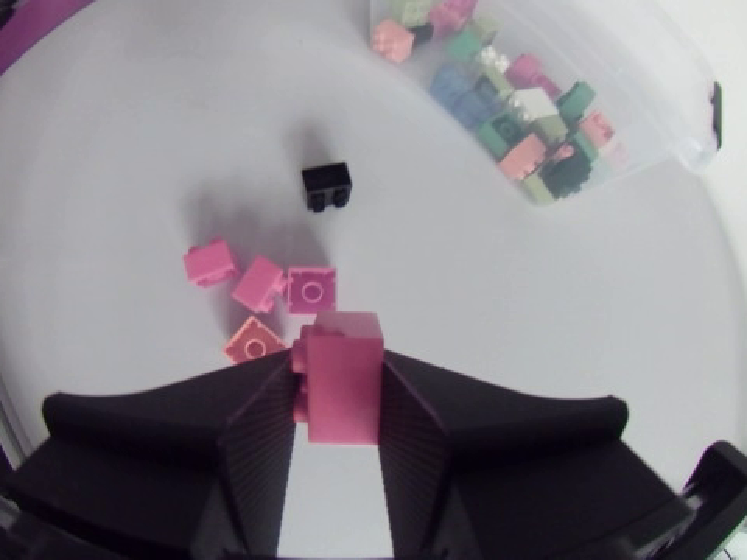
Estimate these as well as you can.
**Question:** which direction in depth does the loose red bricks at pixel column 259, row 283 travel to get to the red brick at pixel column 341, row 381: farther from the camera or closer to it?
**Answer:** Closer.

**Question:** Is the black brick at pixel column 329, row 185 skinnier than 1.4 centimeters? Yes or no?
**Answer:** No.

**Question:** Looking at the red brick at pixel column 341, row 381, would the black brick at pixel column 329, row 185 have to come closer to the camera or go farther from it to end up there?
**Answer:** Closer.

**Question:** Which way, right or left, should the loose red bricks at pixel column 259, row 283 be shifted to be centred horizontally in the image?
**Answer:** Right.

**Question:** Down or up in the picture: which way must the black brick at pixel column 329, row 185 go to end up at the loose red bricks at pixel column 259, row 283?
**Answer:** Down.

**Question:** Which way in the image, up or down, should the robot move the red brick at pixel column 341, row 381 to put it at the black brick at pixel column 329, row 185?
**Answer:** Up.

